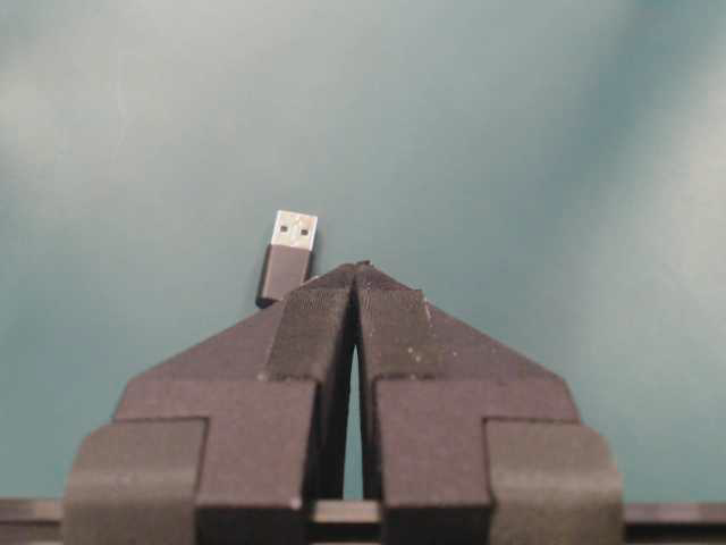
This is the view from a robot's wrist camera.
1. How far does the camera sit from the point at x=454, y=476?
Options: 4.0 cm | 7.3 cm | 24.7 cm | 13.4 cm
7.3 cm
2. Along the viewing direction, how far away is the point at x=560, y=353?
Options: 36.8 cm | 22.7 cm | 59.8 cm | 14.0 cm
22.7 cm
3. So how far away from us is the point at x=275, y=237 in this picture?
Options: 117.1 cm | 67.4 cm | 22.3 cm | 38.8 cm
22.3 cm
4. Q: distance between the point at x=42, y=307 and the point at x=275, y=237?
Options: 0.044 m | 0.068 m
0.068 m
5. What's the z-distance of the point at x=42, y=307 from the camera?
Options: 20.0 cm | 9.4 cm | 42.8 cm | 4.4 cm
20.0 cm
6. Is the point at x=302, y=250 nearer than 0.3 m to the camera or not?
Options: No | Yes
Yes
